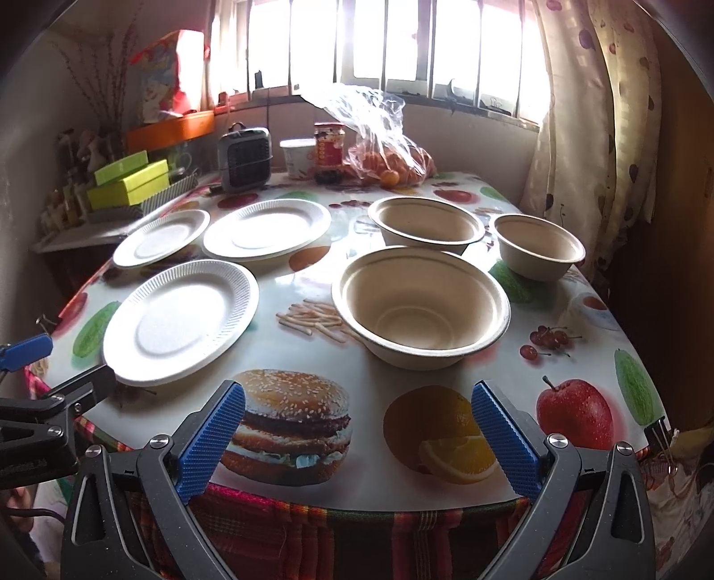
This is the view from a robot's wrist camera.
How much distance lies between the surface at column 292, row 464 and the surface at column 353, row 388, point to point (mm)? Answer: 67
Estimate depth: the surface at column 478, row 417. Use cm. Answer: 10.0
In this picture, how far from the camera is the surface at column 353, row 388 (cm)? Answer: 18.2
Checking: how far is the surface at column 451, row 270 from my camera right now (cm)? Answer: 23.1
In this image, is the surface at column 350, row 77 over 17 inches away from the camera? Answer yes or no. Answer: yes
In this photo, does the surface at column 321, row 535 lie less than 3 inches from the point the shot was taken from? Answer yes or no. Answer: no
